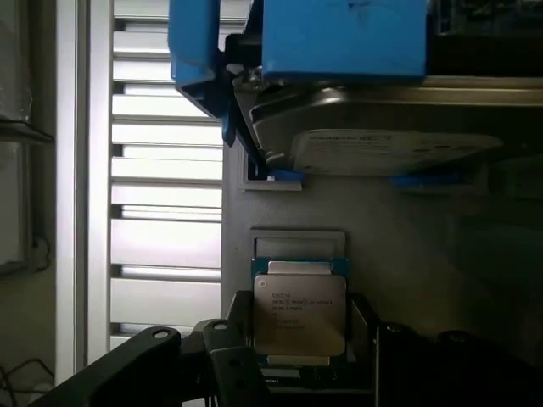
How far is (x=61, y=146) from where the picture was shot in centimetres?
21.7

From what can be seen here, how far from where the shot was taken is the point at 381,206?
8.10 inches

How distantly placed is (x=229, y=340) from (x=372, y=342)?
0.047m

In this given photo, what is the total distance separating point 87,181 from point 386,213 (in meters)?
0.195

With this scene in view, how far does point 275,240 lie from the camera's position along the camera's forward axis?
0.200 m

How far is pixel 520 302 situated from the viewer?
7.98 inches

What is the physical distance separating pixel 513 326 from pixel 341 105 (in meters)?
0.216

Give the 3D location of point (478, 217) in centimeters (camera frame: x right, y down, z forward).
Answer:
(12.7, 0.6, 20.2)

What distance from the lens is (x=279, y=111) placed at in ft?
0.235

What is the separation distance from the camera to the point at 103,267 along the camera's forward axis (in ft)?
0.726

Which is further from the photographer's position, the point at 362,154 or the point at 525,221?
the point at 525,221

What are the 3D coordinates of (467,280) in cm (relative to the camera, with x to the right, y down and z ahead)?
(12.2, 4.5, 20.5)

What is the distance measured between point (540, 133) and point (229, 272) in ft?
0.556

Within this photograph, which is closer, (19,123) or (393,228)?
(393,228)

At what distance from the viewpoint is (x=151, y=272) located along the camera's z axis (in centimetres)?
22.3

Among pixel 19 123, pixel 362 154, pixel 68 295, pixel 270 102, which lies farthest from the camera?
pixel 19 123

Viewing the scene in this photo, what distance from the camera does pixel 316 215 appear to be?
0.680ft

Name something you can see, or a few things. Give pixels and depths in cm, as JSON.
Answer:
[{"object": "upright silver hard drive", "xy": [382, 144], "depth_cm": 10.2}, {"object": "blue bracket", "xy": [339, 35], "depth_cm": 5.2}, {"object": "cpu", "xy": [299, 309], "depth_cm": 13.7}]
